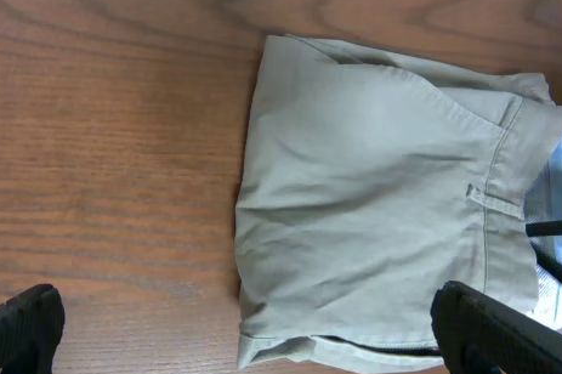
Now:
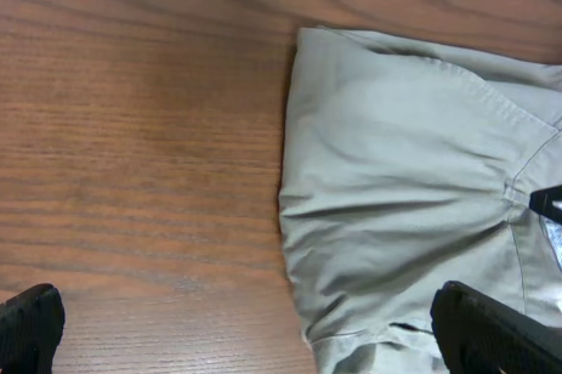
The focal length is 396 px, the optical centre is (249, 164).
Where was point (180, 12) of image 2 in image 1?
[175, 33]
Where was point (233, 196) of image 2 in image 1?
[226, 205]
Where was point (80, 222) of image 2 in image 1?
[81, 232]
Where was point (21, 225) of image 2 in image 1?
[25, 234]
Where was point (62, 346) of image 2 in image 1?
[63, 349]
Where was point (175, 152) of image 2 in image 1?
[171, 164]
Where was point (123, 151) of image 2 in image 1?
[121, 164]
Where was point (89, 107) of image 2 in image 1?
[89, 123]
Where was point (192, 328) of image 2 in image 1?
[187, 332]
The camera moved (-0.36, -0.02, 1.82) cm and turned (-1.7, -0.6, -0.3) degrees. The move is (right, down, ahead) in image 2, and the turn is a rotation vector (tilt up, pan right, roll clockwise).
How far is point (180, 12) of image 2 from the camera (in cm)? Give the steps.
Same point in image 1: (175, 33)
Lens distortion: small
Without the rotation = (175, 33) rotated by (1.7, 0.6, 0.3) degrees = (179, 20)
Parallax in y = 20 - 12 = 8 px, too small to triangulate
Depth by eye: about 31.6 cm
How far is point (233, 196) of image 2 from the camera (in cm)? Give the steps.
Same point in image 1: (226, 205)
Lens distortion: small
Without the rotation = (226, 205) rotated by (1.7, 0.6, 0.3) degrees = (230, 193)
Parallax in x = 230 - 233 = -3 px, too small to triangulate
Depth by eye: about 30.0 cm
